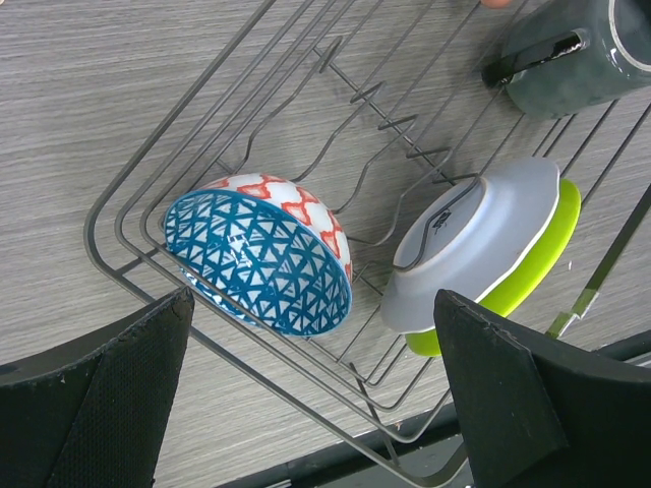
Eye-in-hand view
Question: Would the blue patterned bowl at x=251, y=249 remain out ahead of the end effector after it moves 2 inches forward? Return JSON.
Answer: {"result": true}

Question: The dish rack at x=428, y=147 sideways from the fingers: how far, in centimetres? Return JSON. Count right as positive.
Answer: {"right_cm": 9.2}

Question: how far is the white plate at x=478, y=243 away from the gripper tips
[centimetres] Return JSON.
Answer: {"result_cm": 11.4}

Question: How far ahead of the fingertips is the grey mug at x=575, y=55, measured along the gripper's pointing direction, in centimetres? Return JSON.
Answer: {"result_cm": 18.4}

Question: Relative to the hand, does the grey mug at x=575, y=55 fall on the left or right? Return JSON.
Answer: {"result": "right"}

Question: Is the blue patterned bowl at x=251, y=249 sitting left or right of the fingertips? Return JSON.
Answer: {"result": "left"}

